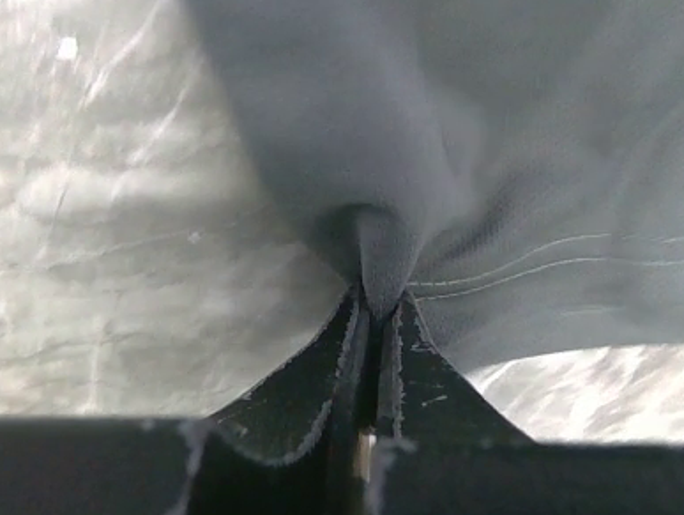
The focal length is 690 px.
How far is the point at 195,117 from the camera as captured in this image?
0.437 ft

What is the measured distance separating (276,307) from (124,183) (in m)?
0.046

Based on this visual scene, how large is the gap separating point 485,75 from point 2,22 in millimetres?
90

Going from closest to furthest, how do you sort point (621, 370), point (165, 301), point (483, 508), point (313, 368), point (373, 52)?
point (483, 508) → point (313, 368) → point (373, 52) → point (165, 301) → point (621, 370)

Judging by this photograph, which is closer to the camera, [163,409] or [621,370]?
[163,409]

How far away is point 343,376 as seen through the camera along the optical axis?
0.096m

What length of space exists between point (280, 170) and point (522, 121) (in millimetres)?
56

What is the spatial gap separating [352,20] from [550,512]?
0.113m

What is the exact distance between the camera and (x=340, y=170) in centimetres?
14.2

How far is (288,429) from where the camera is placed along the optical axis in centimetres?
7.8

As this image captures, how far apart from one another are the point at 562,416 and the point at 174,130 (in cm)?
15.3

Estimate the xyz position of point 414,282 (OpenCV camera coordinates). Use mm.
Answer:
(18, 6, 165)

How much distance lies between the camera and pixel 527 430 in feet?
0.712

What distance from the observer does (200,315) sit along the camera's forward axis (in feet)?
0.521

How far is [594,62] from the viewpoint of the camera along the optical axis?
0.149 m

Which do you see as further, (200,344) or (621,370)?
(621,370)

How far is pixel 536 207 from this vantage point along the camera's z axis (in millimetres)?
165

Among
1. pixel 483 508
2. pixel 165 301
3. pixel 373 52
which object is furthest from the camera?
pixel 165 301

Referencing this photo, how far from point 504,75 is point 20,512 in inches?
5.22

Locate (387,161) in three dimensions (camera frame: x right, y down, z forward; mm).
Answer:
(10, -20, 144)

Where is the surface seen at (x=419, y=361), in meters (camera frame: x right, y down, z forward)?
(0.011, 0.015, 0.101)

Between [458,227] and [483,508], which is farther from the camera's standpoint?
[458,227]

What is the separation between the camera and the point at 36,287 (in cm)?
14.4
